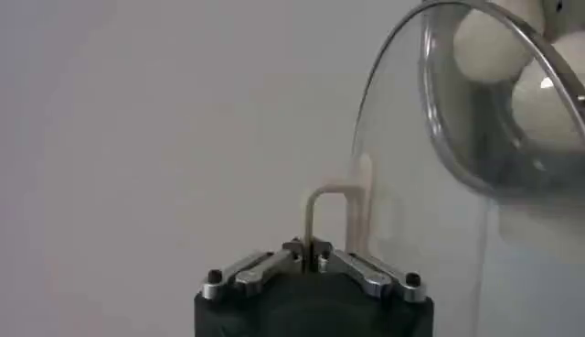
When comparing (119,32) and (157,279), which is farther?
(157,279)

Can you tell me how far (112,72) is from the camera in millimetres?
554

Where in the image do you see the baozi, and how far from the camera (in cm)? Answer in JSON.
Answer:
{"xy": [489, 47], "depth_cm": 25.9}

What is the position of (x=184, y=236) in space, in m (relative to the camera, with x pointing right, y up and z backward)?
(-0.215, -0.137, -0.607)

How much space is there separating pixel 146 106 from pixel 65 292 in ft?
1.365

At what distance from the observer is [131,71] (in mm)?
553

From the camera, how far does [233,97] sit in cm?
56.2

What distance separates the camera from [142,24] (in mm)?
536

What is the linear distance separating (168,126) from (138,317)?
0.410m

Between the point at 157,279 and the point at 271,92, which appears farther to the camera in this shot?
the point at 157,279

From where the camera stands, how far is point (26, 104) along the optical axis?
55.9 cm

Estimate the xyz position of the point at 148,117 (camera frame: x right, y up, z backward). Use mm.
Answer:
(-269, 97, -569)

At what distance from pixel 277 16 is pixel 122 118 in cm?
34.6

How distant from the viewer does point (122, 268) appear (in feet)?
2.010

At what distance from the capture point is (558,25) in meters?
0.232

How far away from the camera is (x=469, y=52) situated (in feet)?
0.898

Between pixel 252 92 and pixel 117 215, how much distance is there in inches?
14.33
